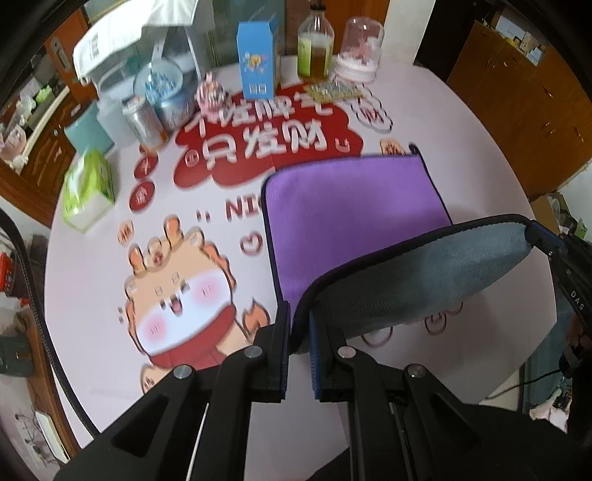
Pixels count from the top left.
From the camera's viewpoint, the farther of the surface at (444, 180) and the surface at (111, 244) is the surface at (444, 180).
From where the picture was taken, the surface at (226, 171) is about 0.33 m away.
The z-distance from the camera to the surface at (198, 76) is 0.36 m.
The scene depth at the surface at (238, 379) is 0.06 m.
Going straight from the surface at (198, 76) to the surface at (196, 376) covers 0.55 m.
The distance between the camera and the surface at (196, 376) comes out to 0.06 m.
